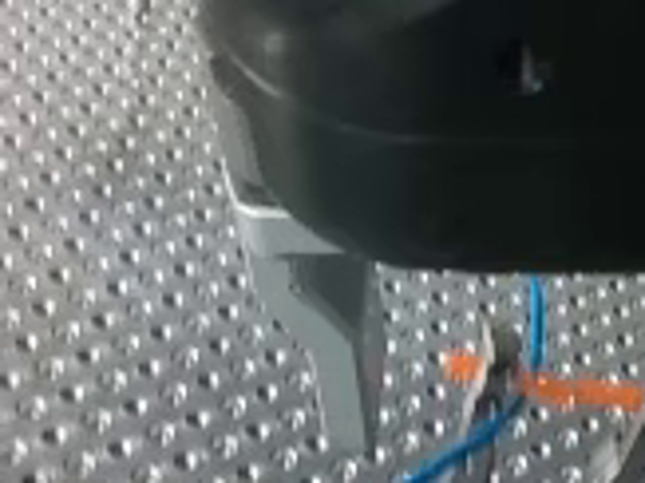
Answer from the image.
<question>Is point (409, 397) less than 30 centimeters away from where the picture was taken?</question>
<answer>No.</answer>
<question>Is point (73, 188) less than 40 centimeters away from where the picture was taken?</question>
<answer>No.</answer>
<question>Is point (484, 306) less than 20 centimeters away from where the picture was taken?</question>
<answer>No.</answer>
